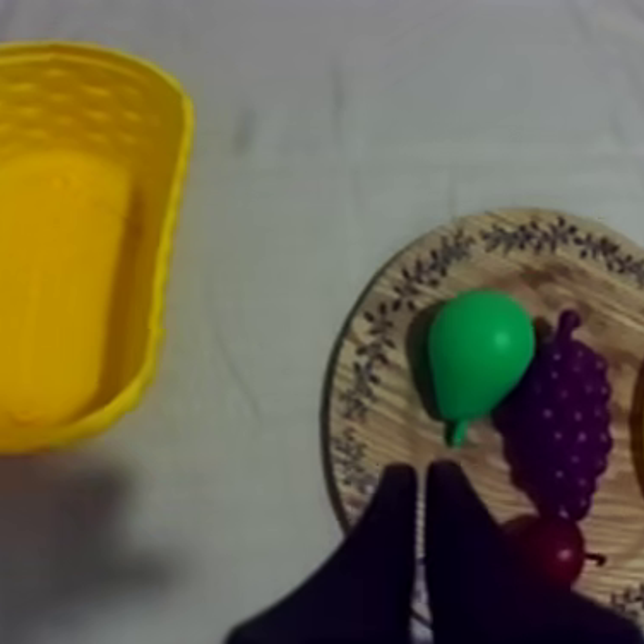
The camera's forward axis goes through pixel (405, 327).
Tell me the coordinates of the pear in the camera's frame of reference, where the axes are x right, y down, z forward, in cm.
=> [4.4, 1.4, 39.6]
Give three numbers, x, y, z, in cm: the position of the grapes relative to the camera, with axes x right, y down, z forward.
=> [10.0, 5.8, 41.0]
